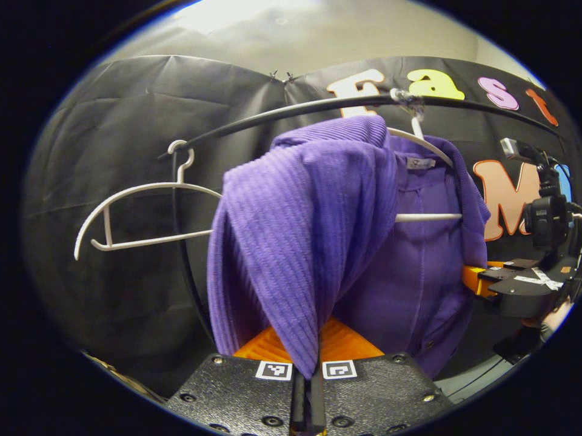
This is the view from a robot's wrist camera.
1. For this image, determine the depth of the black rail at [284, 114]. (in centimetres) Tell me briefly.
From the lens, the black rail at [284, 114] is about 21.5 cm away.
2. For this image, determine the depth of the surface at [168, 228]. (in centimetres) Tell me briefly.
From the lens, the surface at [168, 228] is about 45.6 cm away.
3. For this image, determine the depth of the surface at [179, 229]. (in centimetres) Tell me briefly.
From the lens, the surface at [179, 229] is about 28.0 cm away.
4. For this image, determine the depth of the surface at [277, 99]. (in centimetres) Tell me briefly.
From the lens, the surface at [277, 99] is about 81.2 cm away.
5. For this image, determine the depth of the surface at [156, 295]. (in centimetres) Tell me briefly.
From the lens, the surface at [156, 295] is about 40.3 cm away.
